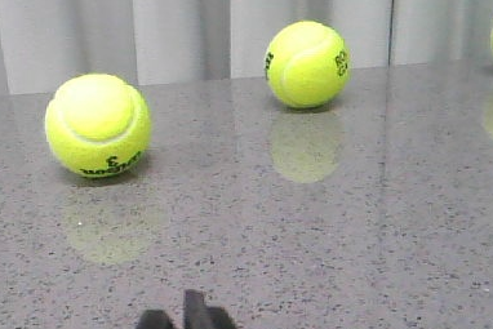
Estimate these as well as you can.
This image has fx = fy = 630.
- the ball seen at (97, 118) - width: 66 mm
